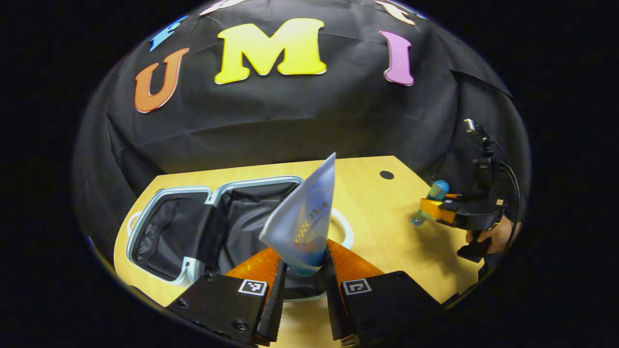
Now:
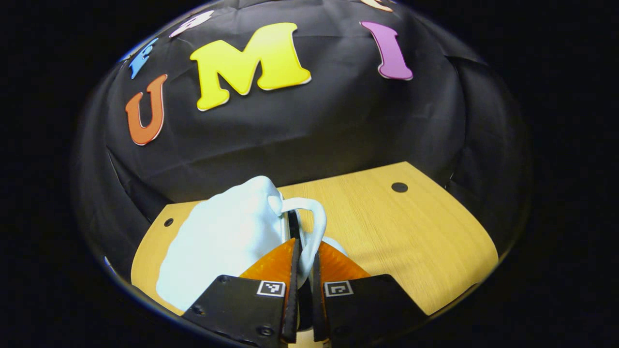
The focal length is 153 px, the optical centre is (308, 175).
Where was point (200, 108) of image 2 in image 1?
[217, 81]
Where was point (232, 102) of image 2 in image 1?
[250, 80]
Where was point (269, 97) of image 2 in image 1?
[285, 80]
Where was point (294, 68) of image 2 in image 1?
[313, 60]
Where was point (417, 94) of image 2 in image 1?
[414, 99]
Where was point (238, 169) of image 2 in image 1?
[241, 142]
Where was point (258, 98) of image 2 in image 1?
[275, 80]
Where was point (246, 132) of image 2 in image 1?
[257, 108]
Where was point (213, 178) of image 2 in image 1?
[214, 149]
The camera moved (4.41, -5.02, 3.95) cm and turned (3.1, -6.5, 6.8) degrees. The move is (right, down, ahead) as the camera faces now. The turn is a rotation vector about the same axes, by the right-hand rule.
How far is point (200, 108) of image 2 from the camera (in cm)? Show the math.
Match in image 1: (217, 81)
Lens distortion: too large to triangulate
Estimated depth ≈ 32.4 cm
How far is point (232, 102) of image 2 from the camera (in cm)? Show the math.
Match in image 1: (250, 80)
Lens distortion: too large to triangulate
Estimated depth ≈ 33.8 cm
